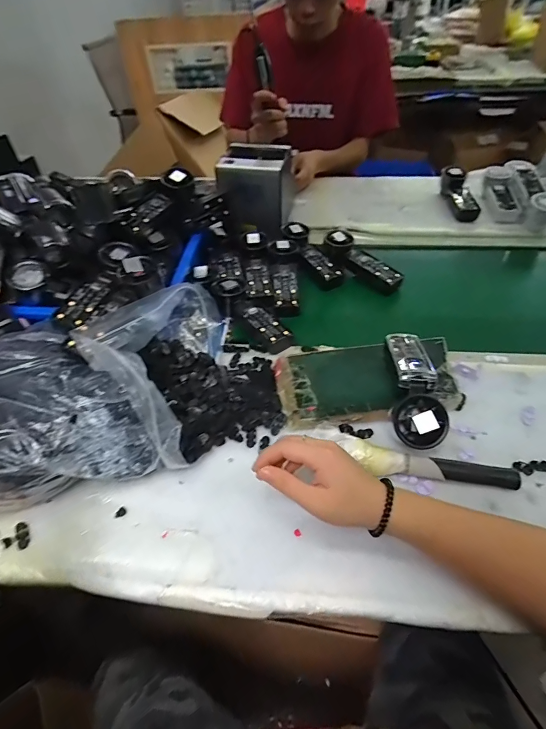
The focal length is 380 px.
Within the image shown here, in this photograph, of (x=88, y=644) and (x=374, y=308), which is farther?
(x=88, y=644)

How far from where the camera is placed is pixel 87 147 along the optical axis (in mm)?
2191

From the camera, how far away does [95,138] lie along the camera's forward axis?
2.210m

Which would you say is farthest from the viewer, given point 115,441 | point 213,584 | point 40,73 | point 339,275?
point 40,73

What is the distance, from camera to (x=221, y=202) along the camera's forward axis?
667 mm

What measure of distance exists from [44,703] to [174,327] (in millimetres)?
714

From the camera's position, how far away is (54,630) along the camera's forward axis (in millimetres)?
813

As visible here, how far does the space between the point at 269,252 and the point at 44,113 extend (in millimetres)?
1334

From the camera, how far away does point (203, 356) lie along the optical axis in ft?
1.793

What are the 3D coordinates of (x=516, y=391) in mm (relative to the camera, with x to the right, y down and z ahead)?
(317, 35, 497)

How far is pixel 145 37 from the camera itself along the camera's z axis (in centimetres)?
174.5

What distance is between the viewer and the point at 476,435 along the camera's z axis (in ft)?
1.524

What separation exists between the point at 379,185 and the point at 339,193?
0.098m

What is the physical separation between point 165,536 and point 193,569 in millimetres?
46

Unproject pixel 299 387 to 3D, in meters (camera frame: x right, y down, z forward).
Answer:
(0.035, 0.030, 0.498)

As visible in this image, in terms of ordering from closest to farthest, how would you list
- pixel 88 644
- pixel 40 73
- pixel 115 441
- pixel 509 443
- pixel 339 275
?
pixel 115 441, pixel 509 443, pixel 339 275, pixel 88 644, pixel 40 73

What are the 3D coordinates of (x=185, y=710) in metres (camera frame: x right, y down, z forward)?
(-0.116, 0.457, 0.506)

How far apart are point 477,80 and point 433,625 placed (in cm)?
279.9

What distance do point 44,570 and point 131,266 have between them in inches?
14.39

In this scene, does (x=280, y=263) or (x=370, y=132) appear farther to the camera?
(x=370, y=132)

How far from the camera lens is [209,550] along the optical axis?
384 millimetres

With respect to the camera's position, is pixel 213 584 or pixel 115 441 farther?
pixel 115 441

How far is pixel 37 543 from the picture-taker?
394 millimetres
